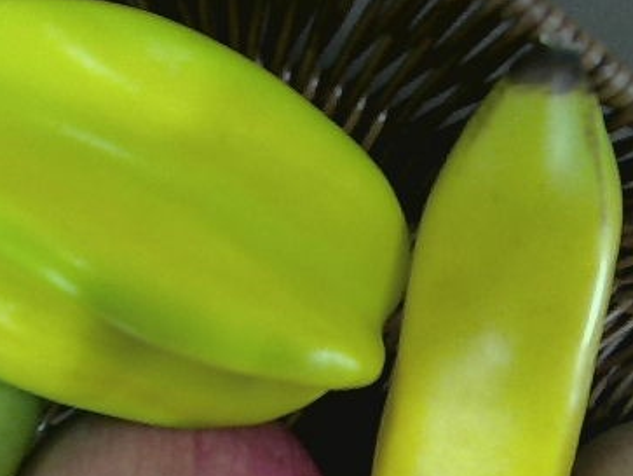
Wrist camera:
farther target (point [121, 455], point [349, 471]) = point [349, 471]
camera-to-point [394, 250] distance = 154 mm
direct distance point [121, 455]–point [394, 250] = 68 mm
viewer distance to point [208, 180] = 131 mm
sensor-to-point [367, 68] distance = 165 mm
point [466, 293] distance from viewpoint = 143 mm
